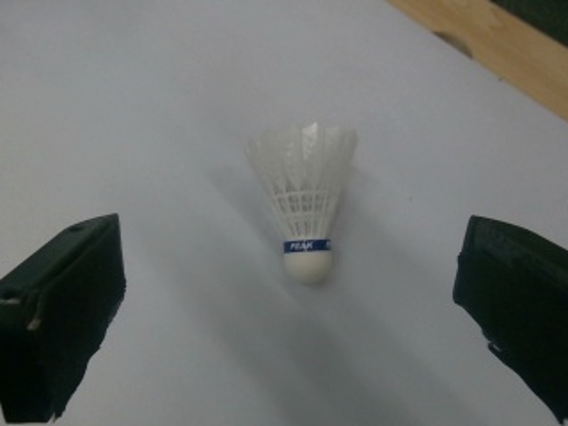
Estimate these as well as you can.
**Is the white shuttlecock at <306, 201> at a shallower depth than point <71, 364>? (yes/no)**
no

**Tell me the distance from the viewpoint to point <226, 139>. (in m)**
Approximately 0.253 m.

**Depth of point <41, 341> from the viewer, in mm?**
Depth: 58 mm.

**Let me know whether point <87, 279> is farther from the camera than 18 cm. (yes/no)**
no

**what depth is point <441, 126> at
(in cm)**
Depth: 27.7 cm.

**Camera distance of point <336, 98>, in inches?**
Roughly 10.9 in from the viewpoint.

